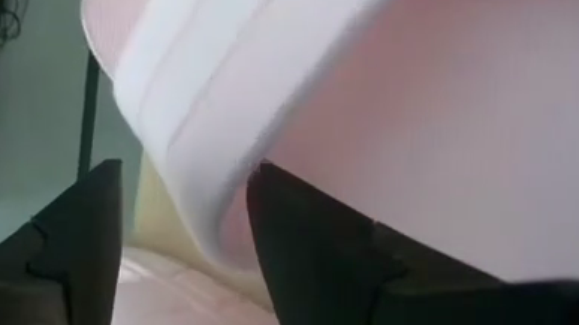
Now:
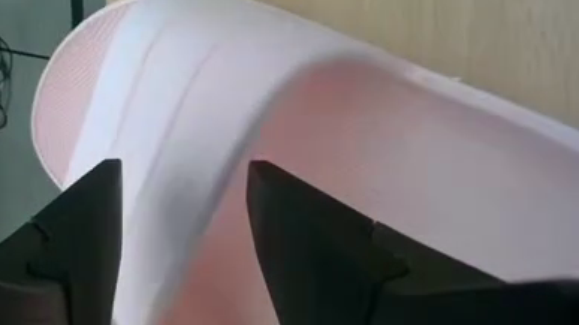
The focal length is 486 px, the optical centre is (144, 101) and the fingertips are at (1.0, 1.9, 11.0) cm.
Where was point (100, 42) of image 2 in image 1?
out of view
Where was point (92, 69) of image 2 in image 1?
out of view
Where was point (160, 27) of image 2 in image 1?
out of view
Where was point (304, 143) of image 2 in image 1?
[420, 43]
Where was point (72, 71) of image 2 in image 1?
out of view
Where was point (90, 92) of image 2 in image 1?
out of view
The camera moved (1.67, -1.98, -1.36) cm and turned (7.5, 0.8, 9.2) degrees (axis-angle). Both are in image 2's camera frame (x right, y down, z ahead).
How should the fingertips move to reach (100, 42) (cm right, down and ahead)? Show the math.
Match in image 1: out of view, so can't triangulate
Estimated depth ≈ 16.8 cm
Right of the camera = (x − centre x) × depth ÷ focal length = (100 − 144) × 16.8 ÷ 486 = -1.5 cm
Down from the camera = (y − centre y) × depth ÷ focal length = (42 − 101) × 16.8 ÷ 486 = -2.0 cm
From the fingertips = (right, down, depth) − fingertips = (-1.5, -2.0, 16.8) − (1.0, 1.9, 11.0) = (-2.5, -3.9, 5.8) cm
If I closed now, would that point be between the fingertips? no
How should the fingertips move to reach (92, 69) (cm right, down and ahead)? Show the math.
Match in image 1: out of view, so can't triangulate
Estimated depth ≈ 17.1 cm
Right of the camera = (x − centre x) × depth ÷ focal length = (92 − 144) × 17.1 ÷ 486 = -1.8 cm
Down from the camera = (y − centre y) × depth ÷ focal length = (69 − 101) × 17.1 ÷ 486 = -1.1 cm
From the fingertips = (right, down, depth) − fingertips = (-1.8, -1.1, 17.1) − (1.0, 1.9, 11.0) = (-2.8, -3.0, 6.1) cm
If I closed now, would that point be between the fingertips? no
